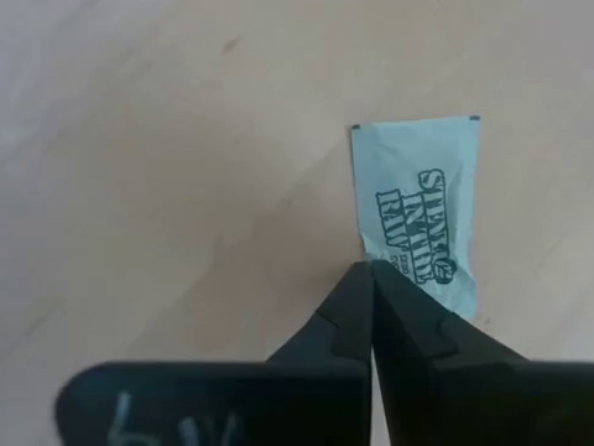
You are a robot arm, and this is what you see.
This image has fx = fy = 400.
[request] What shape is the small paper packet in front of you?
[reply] The packet is rectangular.
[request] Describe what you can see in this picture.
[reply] A pale blue-green packet with dark printing lies on a light tan surface, with the dark gripper reaching in from the bottom of the view.
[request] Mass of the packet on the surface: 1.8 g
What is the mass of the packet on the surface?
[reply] 1.8 g
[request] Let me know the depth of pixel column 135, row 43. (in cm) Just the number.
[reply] 8.0
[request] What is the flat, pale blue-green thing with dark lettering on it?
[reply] It is a small sachet.
